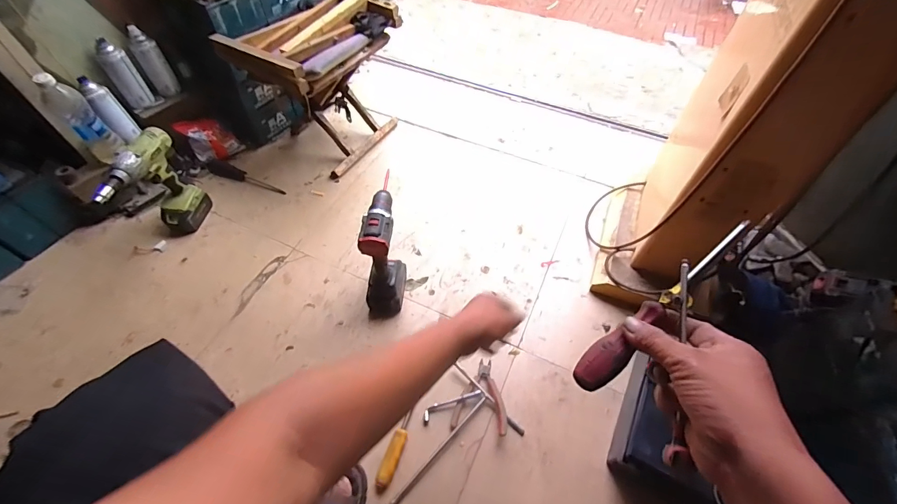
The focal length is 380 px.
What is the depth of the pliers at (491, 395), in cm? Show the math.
Edges: (456, 363), (504, 435)
Physical size across the view ≈ 17.1 cm
Size in the image = √((504 − 456)² + (435 − 363)²) = 87 px
Depth = focal length × physical size / size in the image = 380 × 17.1 / 87 = 74.7 cm
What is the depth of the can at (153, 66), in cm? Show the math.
Edges: (128, 24), (174, 96)
Physical size across the view ≈ 22.3 cm
Size in the image = √((174 − 128)² + (96 − 24)²) = 85 px
Depth = focal length × physical size / size in the image = 380 × 22.3 / 85 = 99.7 cm
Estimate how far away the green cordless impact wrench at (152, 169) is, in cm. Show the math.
Edges: (114, 158), (208, 214)
Physical size across the view ≈ 26.3 cm
Size in the image = √((208 − 114)² + (214 − 158)²) = 109 px
Depth = focal length × physical size / size in the image = 380 × 26.3 / 109 = 91.7 cm
